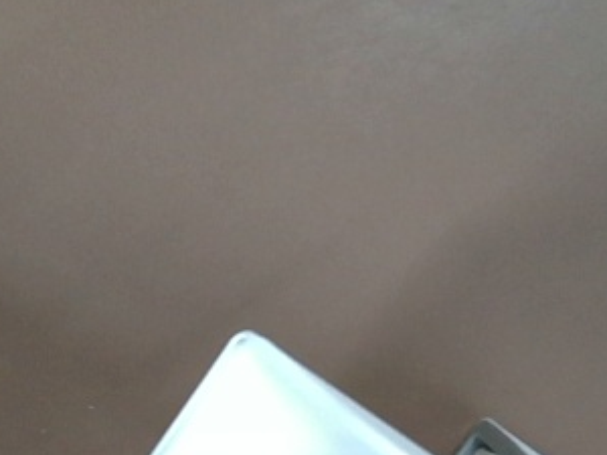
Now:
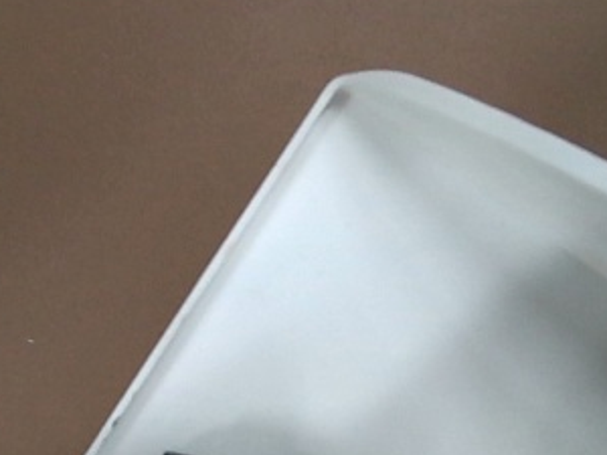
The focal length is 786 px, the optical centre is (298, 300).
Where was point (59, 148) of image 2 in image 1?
[116, 272]
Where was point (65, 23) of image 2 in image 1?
[123, 184]
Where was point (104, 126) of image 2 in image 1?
[148, 257]
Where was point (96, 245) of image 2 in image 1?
[140, 340]
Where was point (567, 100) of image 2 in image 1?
[490, 243]
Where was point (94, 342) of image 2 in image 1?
[136, 409]
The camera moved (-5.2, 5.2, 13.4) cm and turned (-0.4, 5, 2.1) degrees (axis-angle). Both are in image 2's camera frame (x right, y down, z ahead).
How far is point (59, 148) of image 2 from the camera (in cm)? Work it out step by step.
Match in image 1: (116, 272)
Lens distortion: small
With the camera's turn undone = (116, 272) rotated by (0.4, -5, -2.1) degrees = (41, 274)
Shift in y = 274 - 148 = 126 px
Pixels from centre = 274 - 300 = -26 px
Depth = (focal length · move down - pixels from centre · move ahead) / shift = (786 · 5.2 - (-26) · 13.4) / 126 = (4087.2 - (-348.4)) / 126 = 4435.6 / 126 = 35.2 cm
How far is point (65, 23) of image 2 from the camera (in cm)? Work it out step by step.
Match in image 1: (123, 184)
Lens distortion: small
With the camera's turn undone = (123, 184) rotated by (0.4, -5, -2.1) degrees = (45, 183)
Shift in y = 183 - 23 = 160 px
Pixels from centre = 183 - 300 = -117 px
Depth = (focal length · move down - pixels from centre · move ahead) / shift = (786 · 5.2 - (-117) · 13.4) / 160 = (4087.2 - (-1567.8)) / 160 = 5655 / 160 = 35.3 cm
